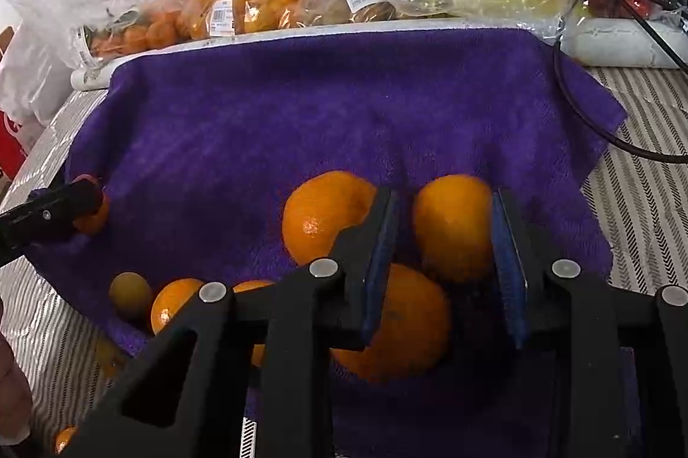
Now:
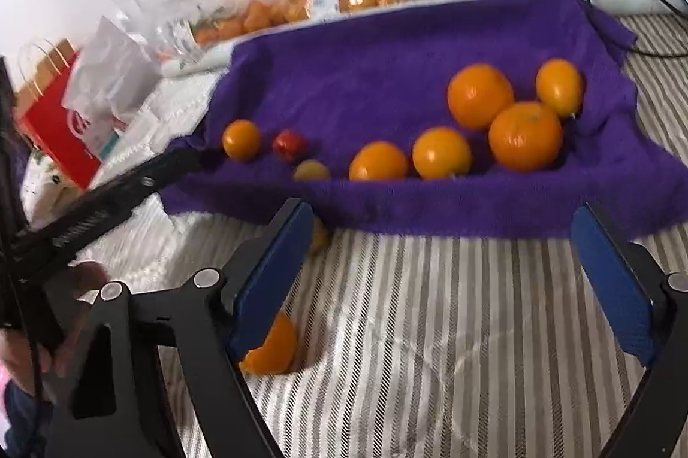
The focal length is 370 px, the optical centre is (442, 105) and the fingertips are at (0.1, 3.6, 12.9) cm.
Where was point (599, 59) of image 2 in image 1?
[549, 164]
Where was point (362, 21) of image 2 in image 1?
[240, 51]
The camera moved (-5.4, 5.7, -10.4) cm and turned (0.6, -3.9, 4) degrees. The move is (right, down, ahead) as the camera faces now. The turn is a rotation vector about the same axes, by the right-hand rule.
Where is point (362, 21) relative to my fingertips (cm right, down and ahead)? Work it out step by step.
Match in image 1: (240, 51)
Lens distortion: too large to triangulate
Estimated depth ≈ 35.4 cm
Right of the camera ≈ -7.9 cm
Down from the camera ≈ -8.3 cm
Offset = (right, down, depth) - fingertips = (-7.9, -8.3, 35.4) - (0.1, 3.6, 12.9) = (-8.0, -11.9, 22.5) cm
Between the fingers? no
